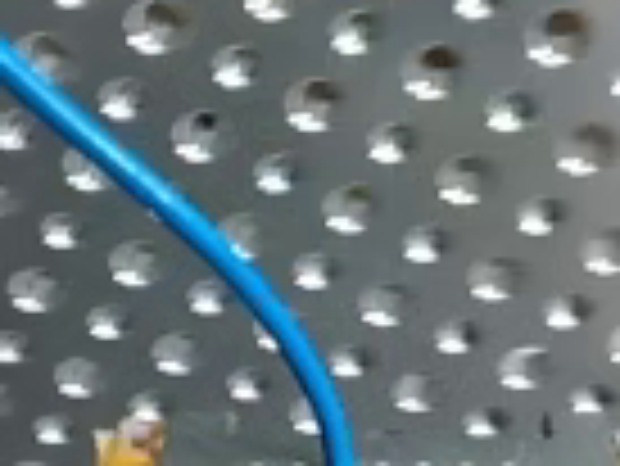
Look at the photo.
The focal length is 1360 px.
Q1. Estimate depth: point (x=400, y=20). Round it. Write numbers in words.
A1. Twenty-one centimetres.

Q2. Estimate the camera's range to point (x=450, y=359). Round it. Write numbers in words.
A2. Twenty-five centimetres.

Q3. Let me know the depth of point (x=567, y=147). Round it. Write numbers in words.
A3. Twenty-two centimetres.

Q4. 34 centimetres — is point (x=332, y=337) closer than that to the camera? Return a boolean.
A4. True

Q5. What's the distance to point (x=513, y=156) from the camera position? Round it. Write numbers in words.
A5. Twenty-two centimetres.

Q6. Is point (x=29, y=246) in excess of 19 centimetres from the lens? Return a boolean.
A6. True

